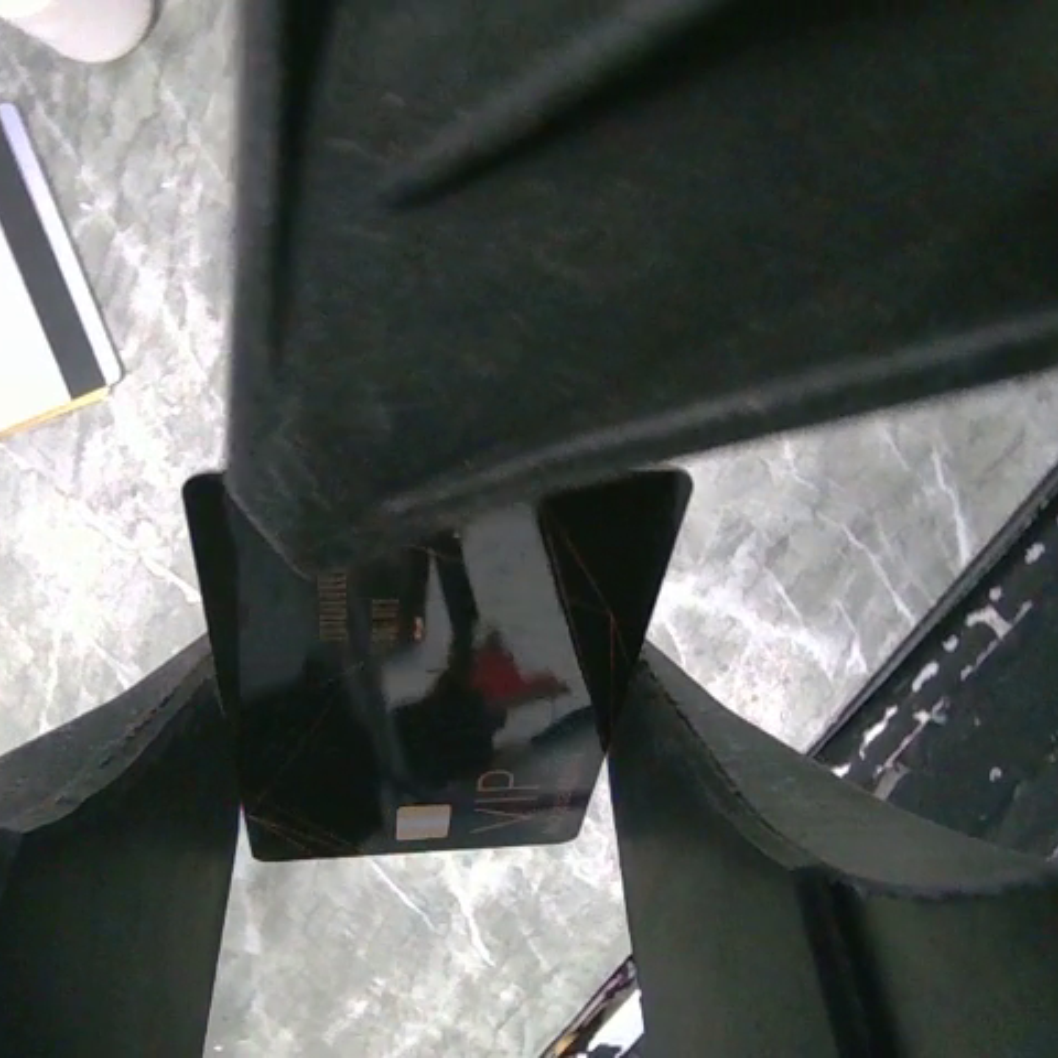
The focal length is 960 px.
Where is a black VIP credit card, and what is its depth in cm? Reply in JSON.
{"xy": [422, 671], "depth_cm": 10.9}
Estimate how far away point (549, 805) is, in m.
0.122
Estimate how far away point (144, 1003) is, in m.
0.092
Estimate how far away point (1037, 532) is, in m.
0.250
